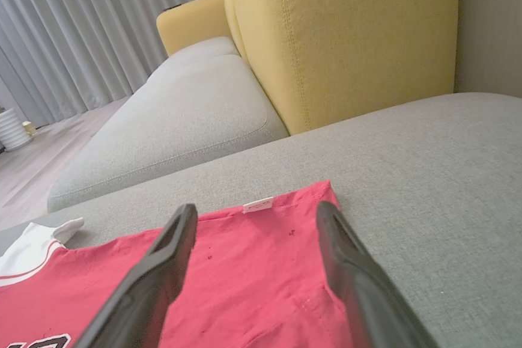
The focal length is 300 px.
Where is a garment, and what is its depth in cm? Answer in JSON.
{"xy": [256, 324], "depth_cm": 18.4}
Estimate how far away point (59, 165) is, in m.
2.022
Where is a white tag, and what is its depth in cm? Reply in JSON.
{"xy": [261, 204], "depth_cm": 26.9}
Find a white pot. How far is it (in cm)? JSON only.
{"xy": [5, 126], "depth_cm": 292.0}
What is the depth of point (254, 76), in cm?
106.7
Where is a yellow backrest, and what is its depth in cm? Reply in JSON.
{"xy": [341, 15], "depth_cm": 45.1}
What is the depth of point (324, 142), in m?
0.381
